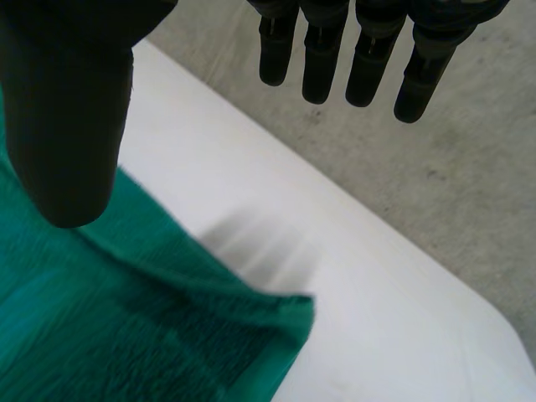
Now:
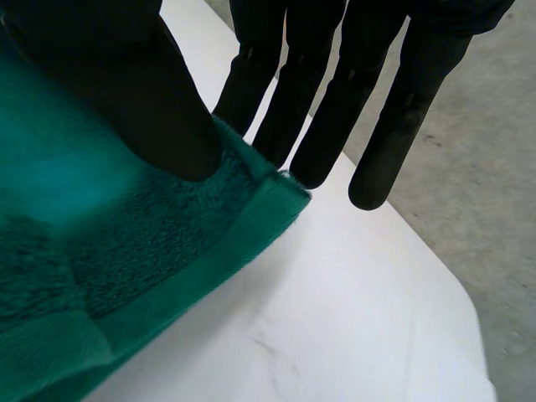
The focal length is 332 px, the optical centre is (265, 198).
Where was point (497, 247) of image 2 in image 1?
[520, 265]
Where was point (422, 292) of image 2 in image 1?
[462, 324]
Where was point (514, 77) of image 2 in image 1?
[497, 110]
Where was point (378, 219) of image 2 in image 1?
[402, 258]
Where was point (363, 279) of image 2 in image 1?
[407, 323]
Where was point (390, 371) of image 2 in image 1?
out of view
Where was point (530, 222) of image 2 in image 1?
out of view
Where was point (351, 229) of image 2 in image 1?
[383, 275]
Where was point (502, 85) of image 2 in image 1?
[489, 119]
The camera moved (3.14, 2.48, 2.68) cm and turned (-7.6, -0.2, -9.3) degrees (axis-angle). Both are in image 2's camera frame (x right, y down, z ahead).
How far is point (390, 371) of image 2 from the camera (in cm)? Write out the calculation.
Same point in image 1: out of view, so can't triangulate
Estimated depth ≈ 25.8 cm
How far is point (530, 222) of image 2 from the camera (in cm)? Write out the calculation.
Same point in image 1: out of view, so can't triangulate
Estimated depth ≈ 44.4 cm
